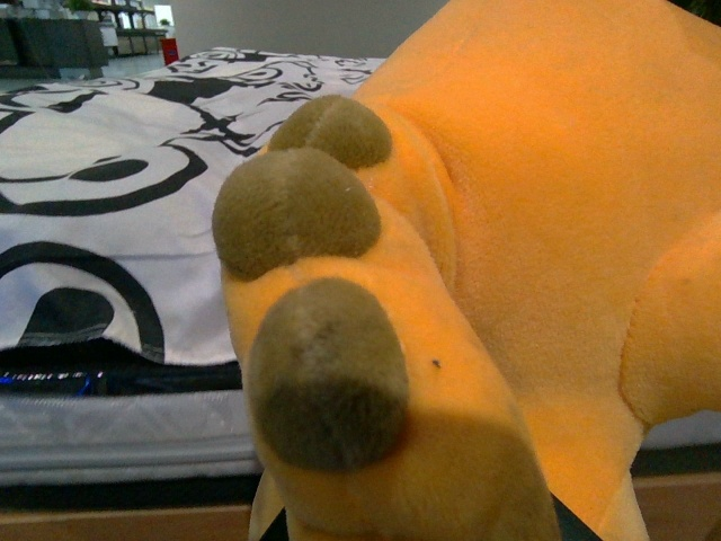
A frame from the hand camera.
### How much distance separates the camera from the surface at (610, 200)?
0.097 metres

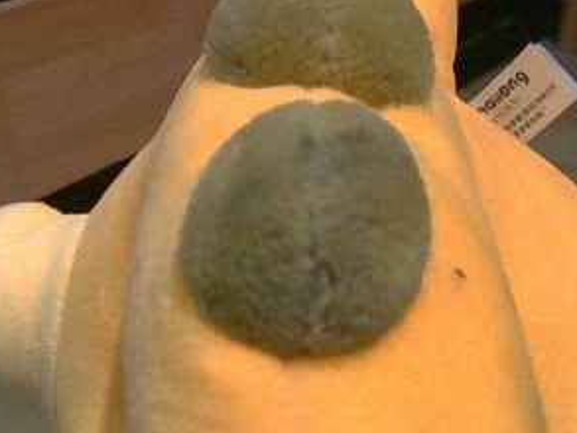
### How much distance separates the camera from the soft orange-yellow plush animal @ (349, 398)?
0.067 metres

